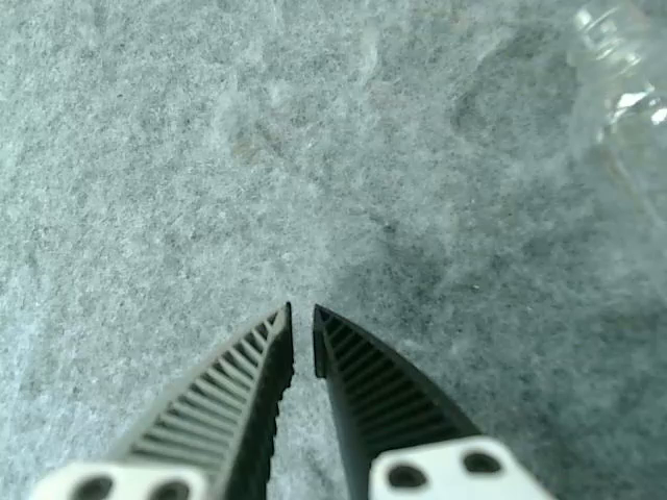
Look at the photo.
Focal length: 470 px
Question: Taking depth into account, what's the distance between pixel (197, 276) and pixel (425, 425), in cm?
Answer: 9.5 centimetres

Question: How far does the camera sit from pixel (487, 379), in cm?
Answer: 12.3 centimetres

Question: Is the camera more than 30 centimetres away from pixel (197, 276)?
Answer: Nope

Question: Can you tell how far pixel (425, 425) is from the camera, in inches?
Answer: 3.3 inches

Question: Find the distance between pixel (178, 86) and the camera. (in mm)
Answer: 165 millimetres

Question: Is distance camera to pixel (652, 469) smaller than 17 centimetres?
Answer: Yep

